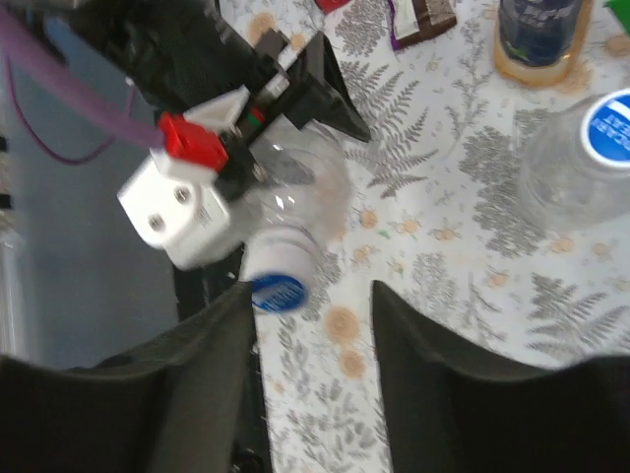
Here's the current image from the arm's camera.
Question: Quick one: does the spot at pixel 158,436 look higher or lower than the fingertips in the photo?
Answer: lower

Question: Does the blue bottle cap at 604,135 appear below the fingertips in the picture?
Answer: no

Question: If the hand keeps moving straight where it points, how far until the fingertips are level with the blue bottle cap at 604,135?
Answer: around 3.9 cm

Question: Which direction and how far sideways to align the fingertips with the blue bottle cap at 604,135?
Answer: right 10.8 cm

